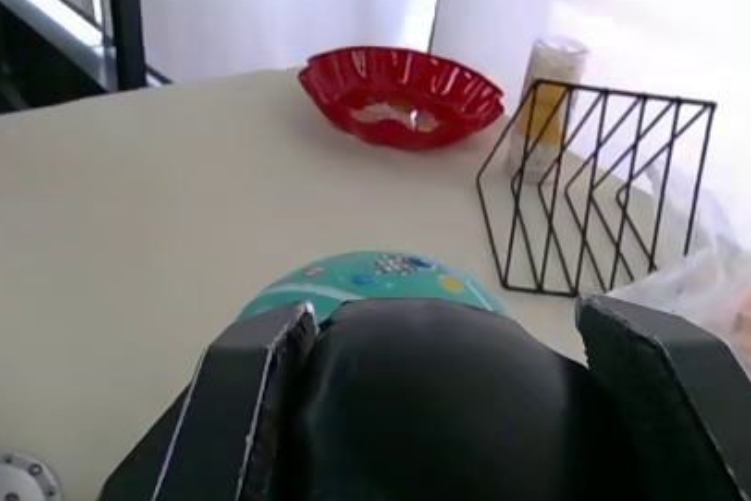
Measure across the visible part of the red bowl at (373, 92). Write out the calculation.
Actual size: about 23.4 cm
Edges: (300, 78), (498, 117)
Size in the image = sqrt((498 - 300)^2 + (117 - 78)^2) = 202 px
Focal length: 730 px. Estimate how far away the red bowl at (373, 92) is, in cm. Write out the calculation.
Distance from the camera = focal length * actual size / size in the image = 730 * 23.4 / 202 = 84.6 cm
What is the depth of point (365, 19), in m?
1.232
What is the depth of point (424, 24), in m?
1.134
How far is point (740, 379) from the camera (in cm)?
6.7
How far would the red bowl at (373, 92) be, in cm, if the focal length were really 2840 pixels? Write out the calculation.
Distance from the camera = focal length * actual size / size in the image = 2840 * 23.4 / 202 = 329.0 cm
